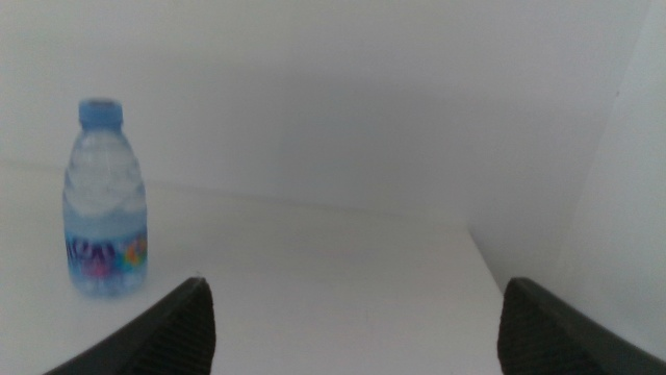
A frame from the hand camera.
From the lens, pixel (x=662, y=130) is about 51 centimetres away.
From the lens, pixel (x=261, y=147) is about 63 centimetres away.
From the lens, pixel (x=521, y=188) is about 65 centimetres away.
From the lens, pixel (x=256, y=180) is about 65 centimetres away.
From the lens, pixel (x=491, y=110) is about 61 centimetres away.
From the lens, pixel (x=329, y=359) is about 39 centimetres away.
